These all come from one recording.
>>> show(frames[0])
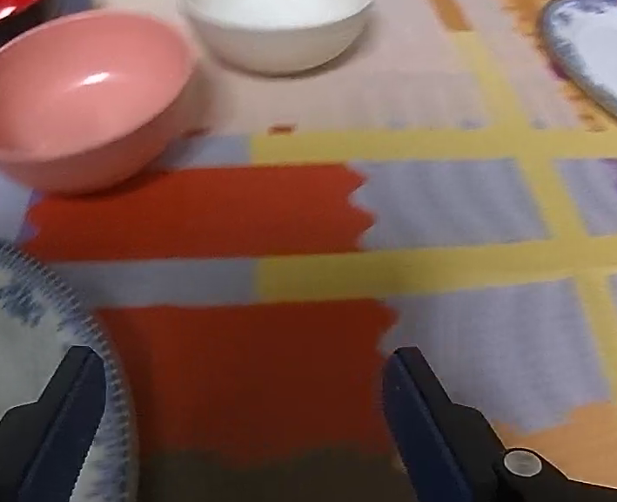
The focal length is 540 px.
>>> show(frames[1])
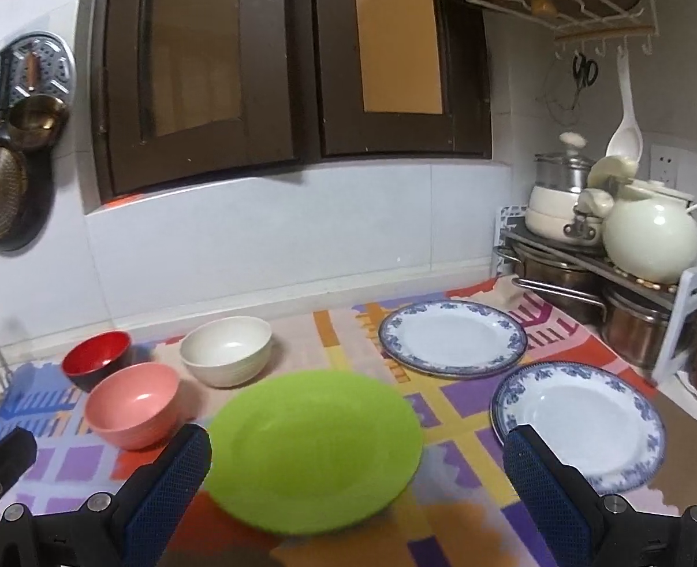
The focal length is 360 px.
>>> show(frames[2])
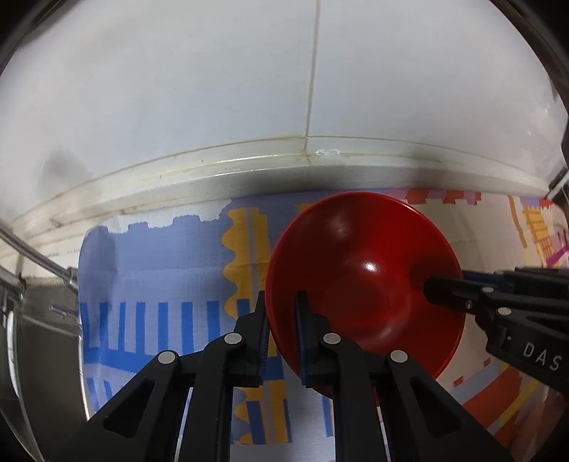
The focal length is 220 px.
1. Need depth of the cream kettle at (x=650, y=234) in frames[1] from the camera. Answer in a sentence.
The camera's distance to the cream kettle at (x=650, y=234) in frames[1] comes out to 31.3 cm.
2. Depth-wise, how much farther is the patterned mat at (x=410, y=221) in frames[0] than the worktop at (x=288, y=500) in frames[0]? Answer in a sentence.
Measured from the camera, the patterned mat at (x=410, y=221) in frames[0] sits behind the worktop at (x=288, y=500) in frames[0] by 8.1 cm.
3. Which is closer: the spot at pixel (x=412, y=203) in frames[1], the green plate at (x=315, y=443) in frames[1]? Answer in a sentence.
In the comparison between the spot at pixel (x=412, y=203) in frames[1] and the green plate at (x=315, y=443) in frames[1], the closer to the camera is the green plate at (x=315, y=443) in frames[1].
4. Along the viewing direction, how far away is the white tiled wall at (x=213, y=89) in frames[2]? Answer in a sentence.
The white tiled wall at (x=213, y=89) in frames[2] lies at roughly 10.9 cm from the camera.
